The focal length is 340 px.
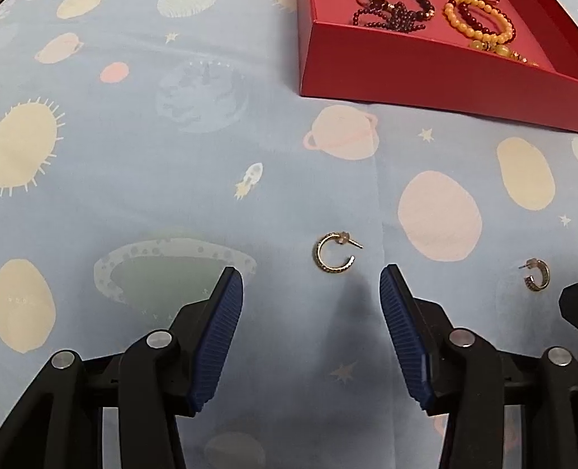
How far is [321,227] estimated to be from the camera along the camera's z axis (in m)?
0.153

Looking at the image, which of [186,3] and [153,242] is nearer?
[153,242]

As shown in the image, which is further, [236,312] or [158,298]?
[158,298]

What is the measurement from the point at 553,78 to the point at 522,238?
97 mm

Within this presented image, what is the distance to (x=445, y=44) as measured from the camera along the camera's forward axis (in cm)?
13.1

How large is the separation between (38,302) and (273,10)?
0.752ft

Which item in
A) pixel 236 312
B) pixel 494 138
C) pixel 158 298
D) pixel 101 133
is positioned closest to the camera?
pixel 236 312

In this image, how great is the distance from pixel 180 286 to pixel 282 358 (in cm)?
5.1

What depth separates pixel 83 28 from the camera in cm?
18.7

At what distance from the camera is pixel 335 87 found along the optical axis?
0.165 metres

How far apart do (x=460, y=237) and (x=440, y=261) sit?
0.018 metres

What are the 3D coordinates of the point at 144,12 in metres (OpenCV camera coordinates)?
(-0.109, -0.155, 0.194)

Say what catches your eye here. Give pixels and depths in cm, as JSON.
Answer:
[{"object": "red cardboard tray", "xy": [449, 83], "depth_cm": 15.6}]

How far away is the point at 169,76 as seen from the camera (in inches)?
6.88

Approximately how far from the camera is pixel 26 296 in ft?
0.424

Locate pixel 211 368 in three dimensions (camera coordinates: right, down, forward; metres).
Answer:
(-0.021, 0.037, 0.088)

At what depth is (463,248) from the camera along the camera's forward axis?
152mm

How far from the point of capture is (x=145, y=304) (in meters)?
0.137
